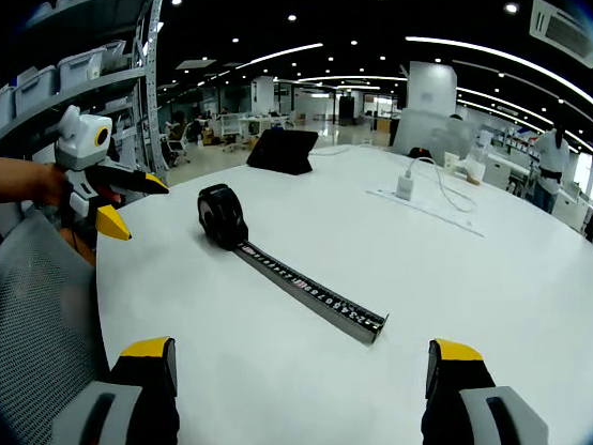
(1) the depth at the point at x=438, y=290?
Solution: 238 mm.
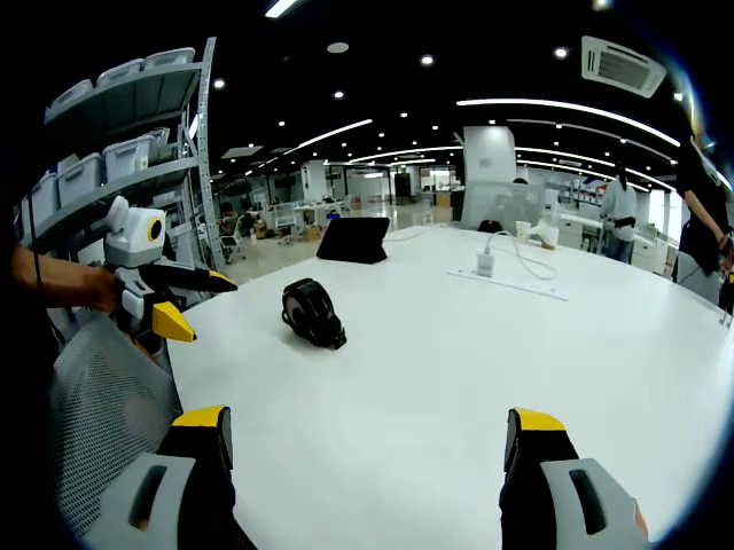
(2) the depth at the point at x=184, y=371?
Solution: 284 mm.
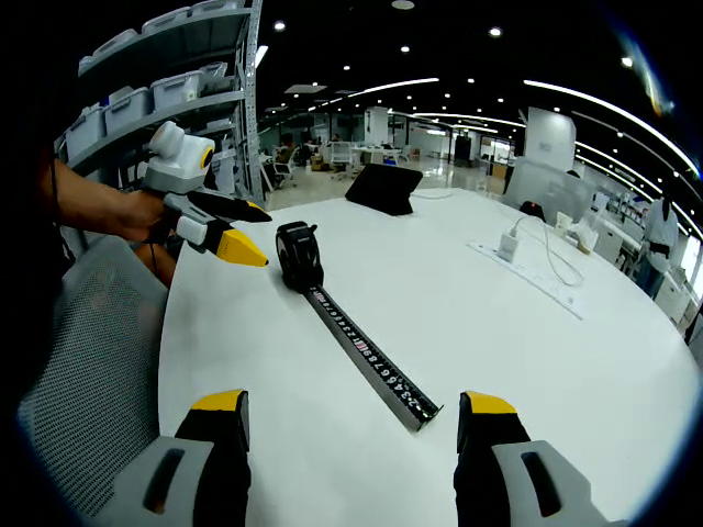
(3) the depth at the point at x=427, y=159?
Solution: 4573 mm.
